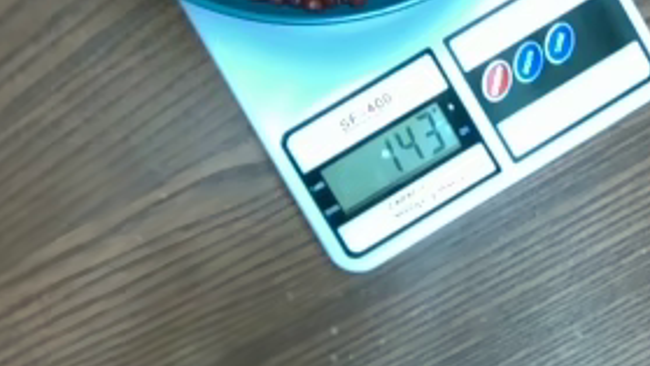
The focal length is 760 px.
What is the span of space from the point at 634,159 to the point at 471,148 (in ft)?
0.234

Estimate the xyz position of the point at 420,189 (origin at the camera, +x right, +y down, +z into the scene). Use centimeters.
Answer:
(3.7, 0.2, 29.2)

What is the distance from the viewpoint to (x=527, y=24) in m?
0.287

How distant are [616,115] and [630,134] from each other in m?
0.019

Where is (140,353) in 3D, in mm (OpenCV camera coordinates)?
(-74, 68, 313)

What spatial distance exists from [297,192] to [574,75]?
0.117 meters

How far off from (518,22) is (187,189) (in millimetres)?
148

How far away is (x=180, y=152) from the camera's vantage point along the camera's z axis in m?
0.313

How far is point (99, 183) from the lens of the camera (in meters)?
0.314

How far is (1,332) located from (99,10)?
0.449 feet

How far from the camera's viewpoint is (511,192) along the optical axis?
30.7 centimetres

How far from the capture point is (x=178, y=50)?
313 mm

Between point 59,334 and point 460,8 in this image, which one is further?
point 59,334

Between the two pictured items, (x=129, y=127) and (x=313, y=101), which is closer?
(x=313, y=101)

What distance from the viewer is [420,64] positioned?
287 mm

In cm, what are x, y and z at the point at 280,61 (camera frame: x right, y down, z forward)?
(-1.7, -4.7, 28.8)

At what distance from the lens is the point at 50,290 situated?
0.315 m

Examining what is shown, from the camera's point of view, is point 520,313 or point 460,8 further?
point 520,313

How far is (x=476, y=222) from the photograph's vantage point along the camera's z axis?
307mm

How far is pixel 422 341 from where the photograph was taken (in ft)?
1.012

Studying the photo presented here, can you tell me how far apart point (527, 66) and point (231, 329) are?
157 mm
